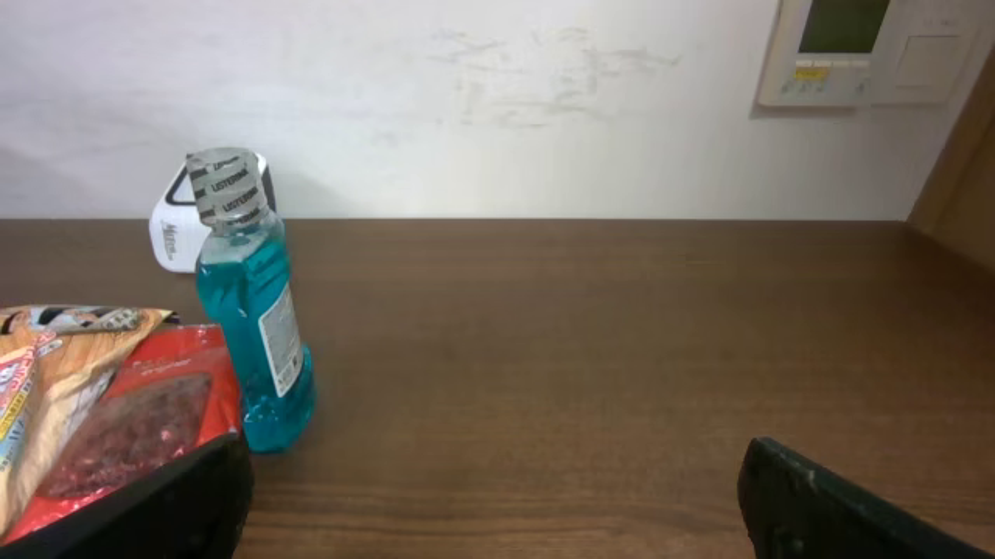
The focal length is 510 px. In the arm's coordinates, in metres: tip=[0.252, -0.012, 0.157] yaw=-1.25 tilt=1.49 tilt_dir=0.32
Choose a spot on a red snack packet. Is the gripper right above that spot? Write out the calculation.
Red snack packet: at (164, 412)
Spot straight below the gripper: below the picture
Gap right in the picture ≈ -0.187 m
Gap up in the picture ≈ 0.144 m
Picture right, in the arm's axes = (cos(yaw), sin(yaw)) = (cos(-1.25), sin(-1.25)) = (0.315, -0.949)
Picture up, in the arm's axes = (-sin(yaw), cos(yaw)) = (0.949, 0.315)
Move = gap right × picture right + gap up × picture up = -0.187 × (0.315, -0.949) + 0.144 × (0.949, 0.315) = (0.078, 0.223) m
Goal = tip + move = (0.252, -0.012) + (0.078, 0.223) = (0.330, 0.211) m
Length of the move = √(0.078² + 0.223²) = 0.236 m
Lined up (within 0.02 m)? 0.236 ≥ 0.02, so no
